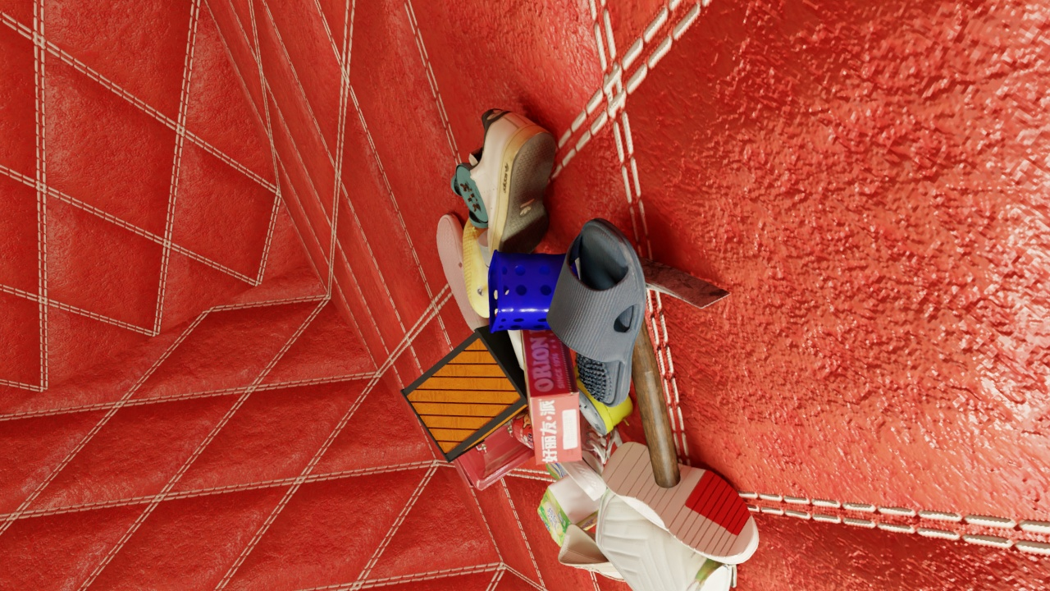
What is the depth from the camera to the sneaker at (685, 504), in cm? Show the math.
Edge pixels: (613, 452), (756, 548)
Real size parallel to the image plane ≈ 21.4 cm
Size in pixels = √((756 − 613)² + (548 − 452)²) = 172 px
Focal length ≈ 750 px
Distance = focal length × real size / size in pixels = 750 × 21.4 / 172 = 93.3 cm
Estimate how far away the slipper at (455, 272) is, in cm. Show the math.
Edge pixels: (443, 215), (475, 329)
Real size parallel to the image plane ≈ 20.4 cm
Size in pixels = √((475 − 443)² + (329 − 215)²) = 118 px
Distance = focal length × real size / size in pixels = 750 × 20.4 / 118 = 129.7 cm
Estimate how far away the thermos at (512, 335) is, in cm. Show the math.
Edge pixels: (478, 235), (524, 368)
Real size parallel to the image plane ≈ 20.6 cm
Size in pixels = √((524 − 478)² + (368 − 235)²) = 141 px
Distance = focal length × real size / size in pixels = 750 × 20.6 / 141 = 109.6 cm
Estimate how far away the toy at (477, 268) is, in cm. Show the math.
Edge pixels: (475, 227), (477, 314)
Real size parallel to the image plane ≈ 13.5 cm
Size in pixels = √((477 − 475)² + (314 − 227)²) = 87 px
Distance = focal length × real size / size in pixels = 750 × 13.5 / 87 = 116.4 cm
